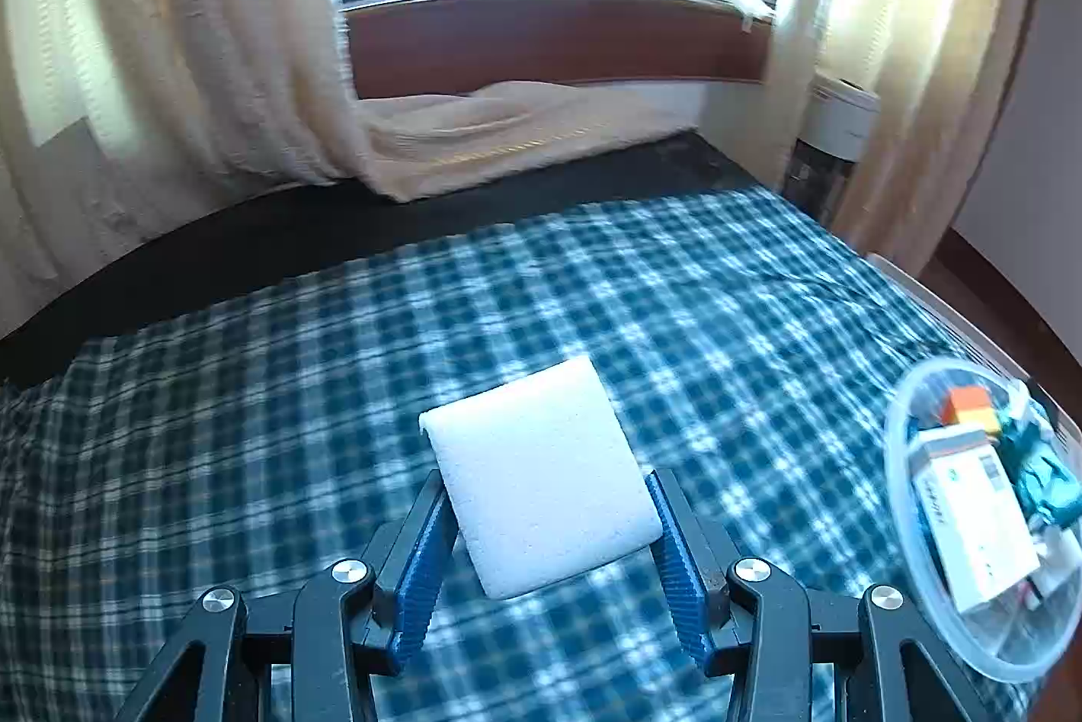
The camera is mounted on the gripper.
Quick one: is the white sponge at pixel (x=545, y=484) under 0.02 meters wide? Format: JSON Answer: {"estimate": false}
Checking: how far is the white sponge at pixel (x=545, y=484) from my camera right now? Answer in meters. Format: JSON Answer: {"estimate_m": 0.104}
